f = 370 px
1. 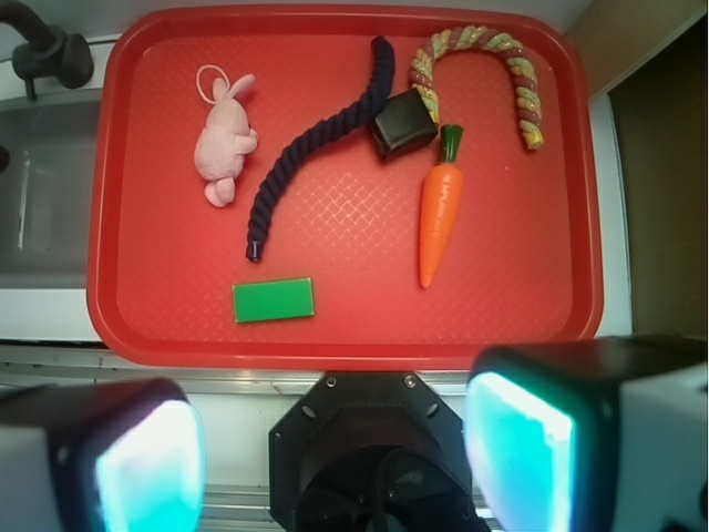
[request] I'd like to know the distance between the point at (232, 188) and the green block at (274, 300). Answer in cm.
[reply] 9.0
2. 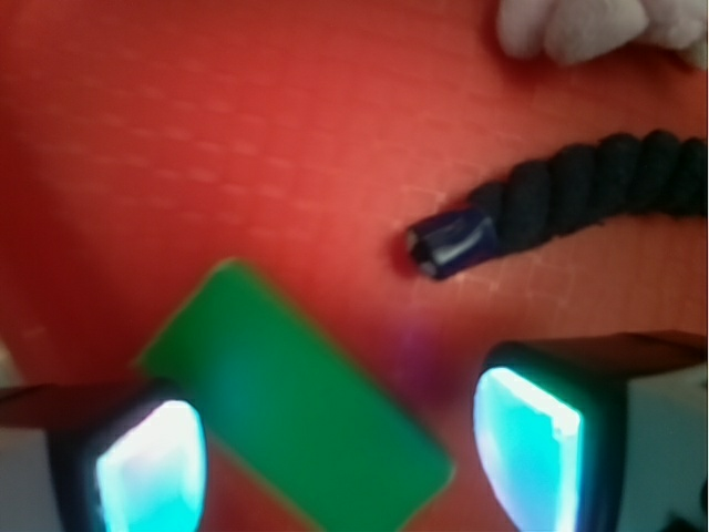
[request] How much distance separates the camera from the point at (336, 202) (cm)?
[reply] 9.2
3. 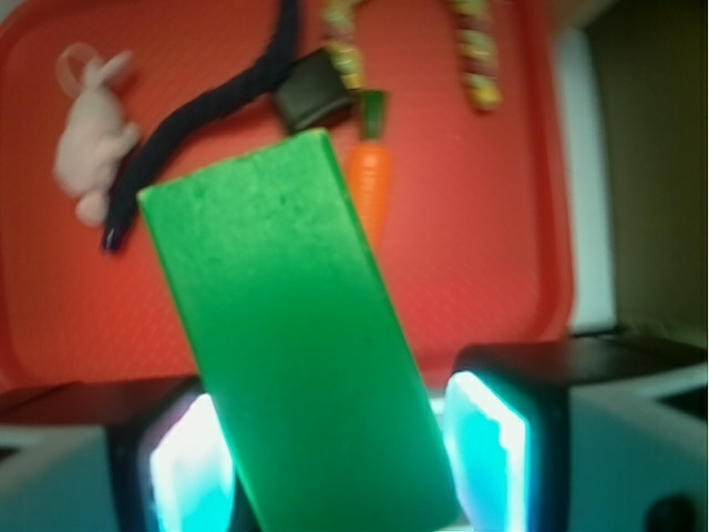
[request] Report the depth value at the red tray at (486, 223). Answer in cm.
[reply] 23.8
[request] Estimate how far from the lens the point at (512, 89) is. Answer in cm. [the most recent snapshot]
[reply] 23.5
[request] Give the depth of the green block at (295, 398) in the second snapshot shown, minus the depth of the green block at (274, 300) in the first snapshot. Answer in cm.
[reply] -18.9
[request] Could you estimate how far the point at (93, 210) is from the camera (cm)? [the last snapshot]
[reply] 21.4
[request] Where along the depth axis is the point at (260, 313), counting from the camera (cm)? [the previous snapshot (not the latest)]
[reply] 8.4
